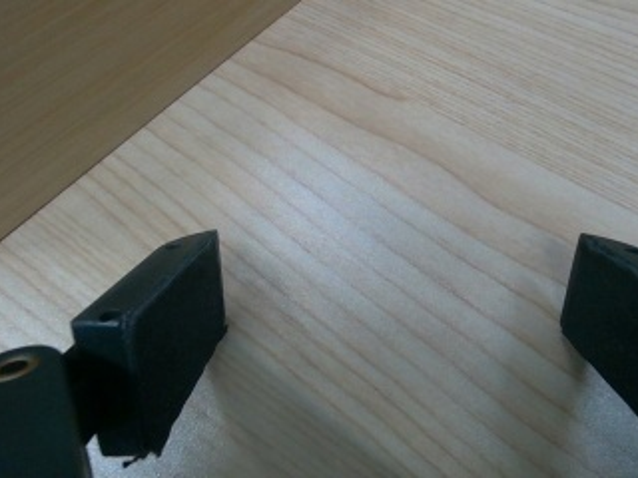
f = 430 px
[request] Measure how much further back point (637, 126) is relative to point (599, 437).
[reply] roughly 3.6 centimeters
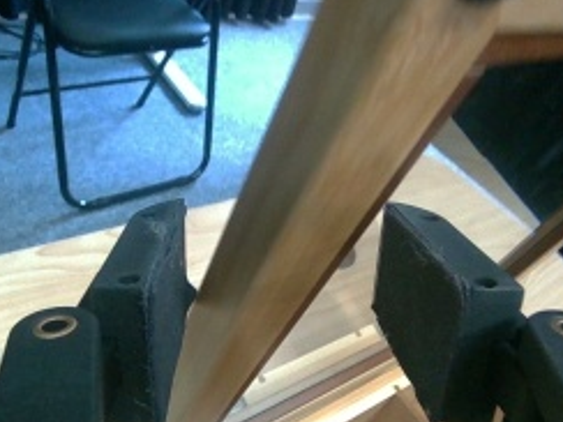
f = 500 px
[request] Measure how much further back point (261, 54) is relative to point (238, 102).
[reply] roughly 35.3 centimeters
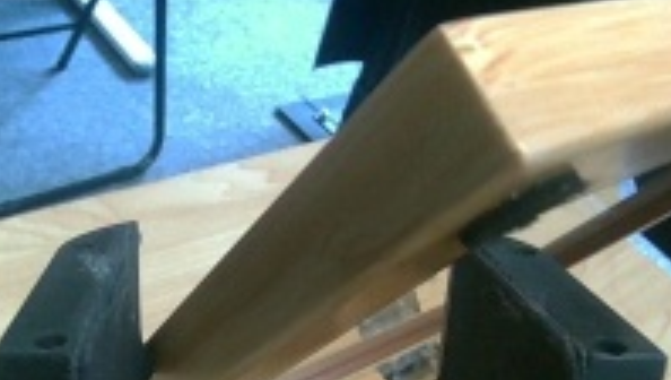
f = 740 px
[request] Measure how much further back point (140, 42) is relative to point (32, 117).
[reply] roughly 25.7 centimeters
